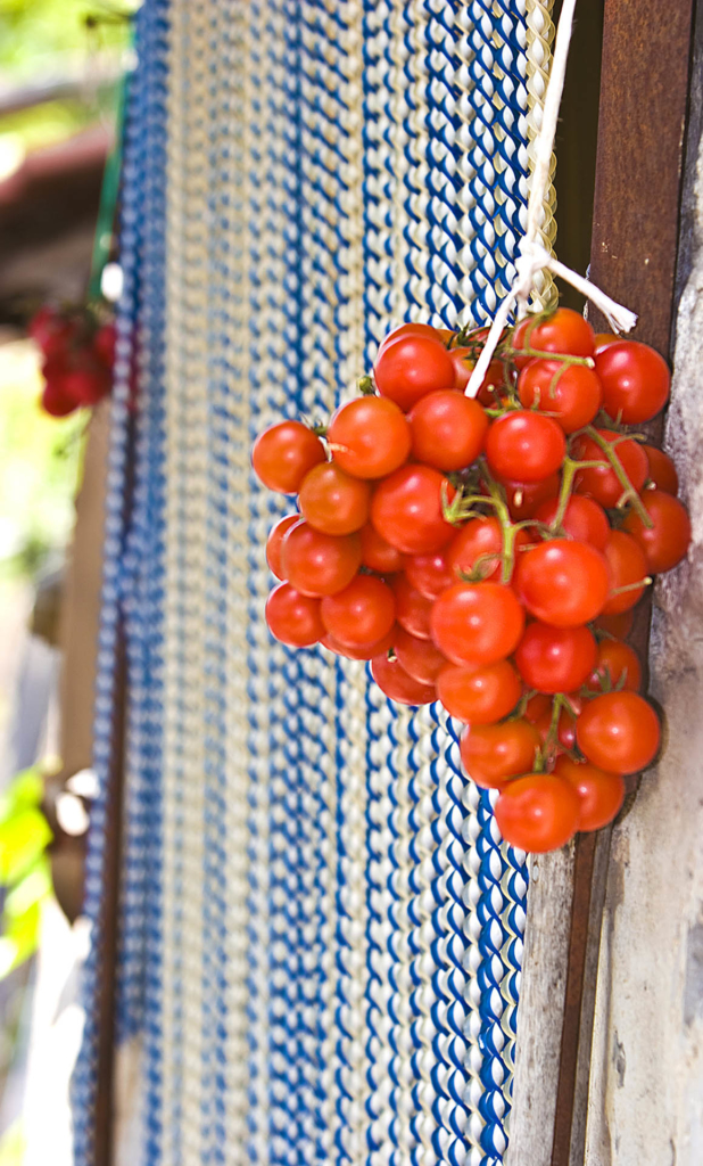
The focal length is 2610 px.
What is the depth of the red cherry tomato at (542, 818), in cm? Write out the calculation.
Opposite edges: (494, 813), (579, 813)
Real span ~ 2.7 cm
Span in pixels = 579 - 494 = 85 px
Depth = focal length * real span / span in pixels = 2610 * 2.7 / 85 = 82.9 cm
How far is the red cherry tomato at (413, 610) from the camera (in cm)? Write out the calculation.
Opposite edges: (403, 573), (413, 636)
Real span ~ 2.1 cm
Span in pixels = sqrt((413 - 403)**2 + (636 - 573)**2) = 64 px
Depth = focal length * real span / span in pixels = 2610 * 2.1 / 64 = 85.6 cm
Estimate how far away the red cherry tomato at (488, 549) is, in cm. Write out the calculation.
Opposite edges: (450, 545), (526, 545)
Real span ~ 2.4 cm
Span in pixels = 526 - 450 = 76 px
Depth = focal length * real span / span in pixels = 2610 * 2.4 / 76 = 82.4 cm
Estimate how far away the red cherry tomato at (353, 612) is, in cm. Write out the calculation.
Opposite edges: (360, 574), (361, 650)
Real span ~ 2.4 cm
Span in pixels = sqrt((361 - 360)**2 + (650 - 574)**2) = 76 px
Depth = focal length * real span / span in pixels = 2610 * 2.4 / 76 = 82.4 cm
